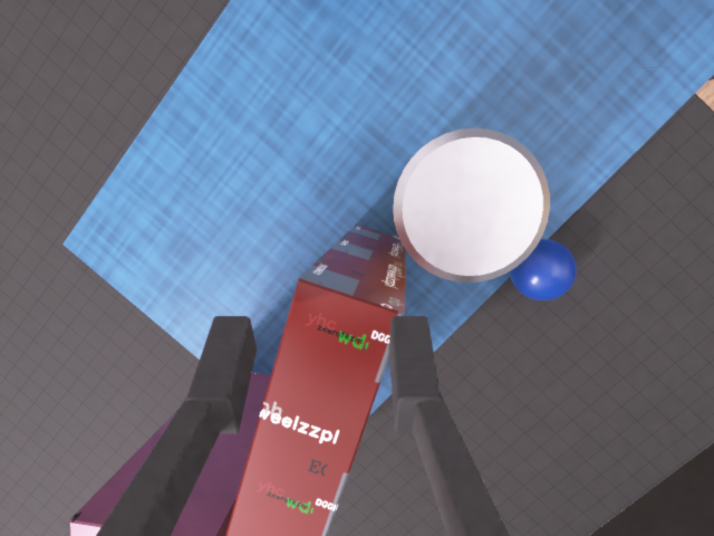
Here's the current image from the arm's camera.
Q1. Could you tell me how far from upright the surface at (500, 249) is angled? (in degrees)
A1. 90

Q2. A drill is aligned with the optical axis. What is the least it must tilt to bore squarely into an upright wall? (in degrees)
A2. 77

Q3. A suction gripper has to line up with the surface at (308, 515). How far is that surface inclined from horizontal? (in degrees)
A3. 0

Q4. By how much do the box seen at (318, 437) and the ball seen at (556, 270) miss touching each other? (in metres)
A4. 0.07

